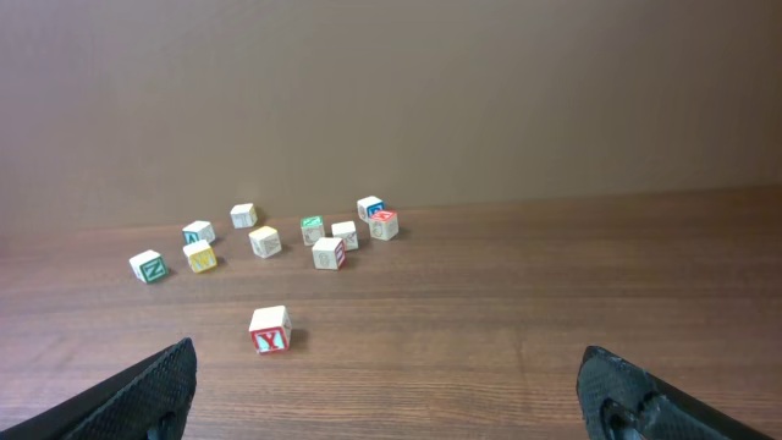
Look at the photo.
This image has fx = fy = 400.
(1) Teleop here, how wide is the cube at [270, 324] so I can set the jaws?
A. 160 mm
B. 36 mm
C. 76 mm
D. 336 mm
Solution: B
